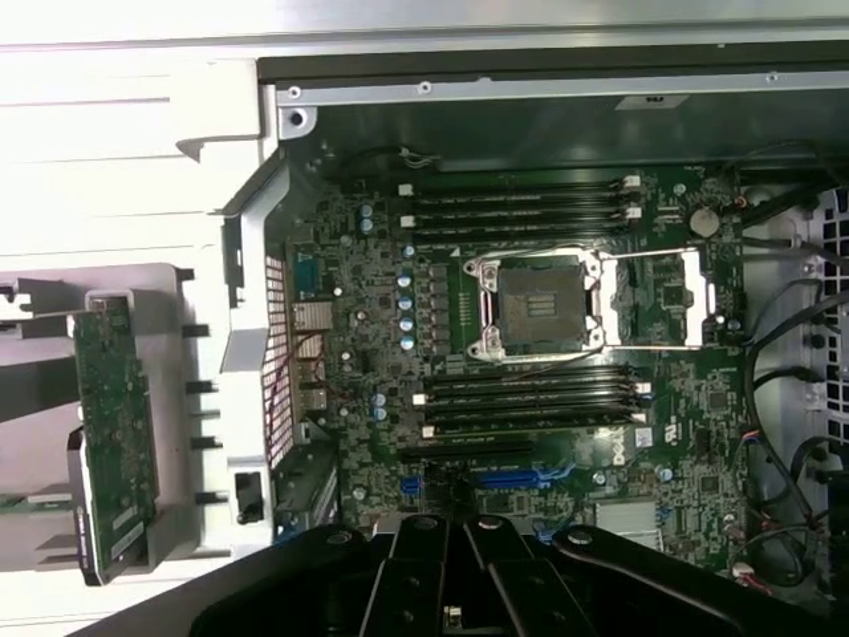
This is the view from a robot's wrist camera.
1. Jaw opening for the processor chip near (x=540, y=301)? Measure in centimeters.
The processor chip near (x=540, y=301) measures 5.8 centimeters across.
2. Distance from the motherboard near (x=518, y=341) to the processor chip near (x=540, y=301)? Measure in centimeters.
The motherboard near (x=518, y=341) lies at a distance from the processor chip near (x=540, y=301) of about 3.1 centimeters.
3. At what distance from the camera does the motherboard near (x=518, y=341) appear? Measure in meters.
From where the picture was taken, the motherboard near (x=518, y=341) is about 0.351 meters away.
